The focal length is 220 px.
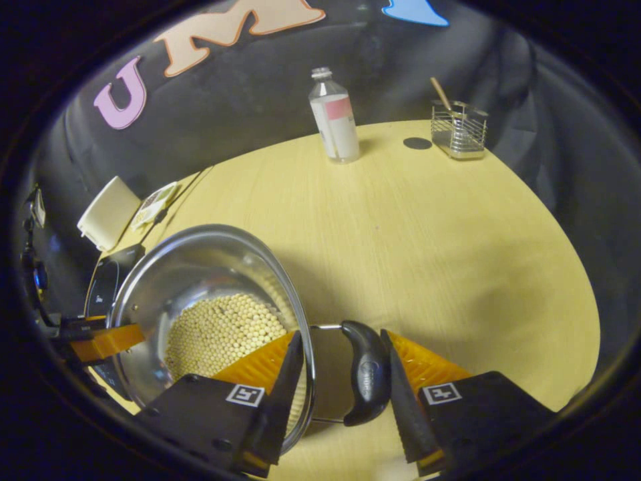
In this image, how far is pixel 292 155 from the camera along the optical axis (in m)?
0.421

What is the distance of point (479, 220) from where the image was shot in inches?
8.14

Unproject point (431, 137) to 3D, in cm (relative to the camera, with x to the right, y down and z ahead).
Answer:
(21.7, -23.9, 34.6)

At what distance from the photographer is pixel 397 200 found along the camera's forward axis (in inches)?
10.31

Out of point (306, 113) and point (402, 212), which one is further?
point (306, 113)

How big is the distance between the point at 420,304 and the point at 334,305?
82 millimetres

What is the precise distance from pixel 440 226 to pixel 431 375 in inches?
7.62

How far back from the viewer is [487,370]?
11.0cm

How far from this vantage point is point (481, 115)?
0.696 feet

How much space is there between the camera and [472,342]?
0.133 metres

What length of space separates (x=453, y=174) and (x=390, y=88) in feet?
0.952

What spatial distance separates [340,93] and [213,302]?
361 millimetres

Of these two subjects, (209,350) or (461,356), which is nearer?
(461,356)

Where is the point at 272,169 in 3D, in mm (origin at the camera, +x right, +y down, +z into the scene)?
(-100, -162, 404)

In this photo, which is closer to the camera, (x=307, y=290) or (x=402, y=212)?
(x=307, y=290)

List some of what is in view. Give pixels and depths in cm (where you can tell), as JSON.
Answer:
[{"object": "pot", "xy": [205, 260], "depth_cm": 21.3}, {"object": "cooktop", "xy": [102, 294]}]

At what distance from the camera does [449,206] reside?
0.232 m

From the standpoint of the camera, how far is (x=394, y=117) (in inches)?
16.44
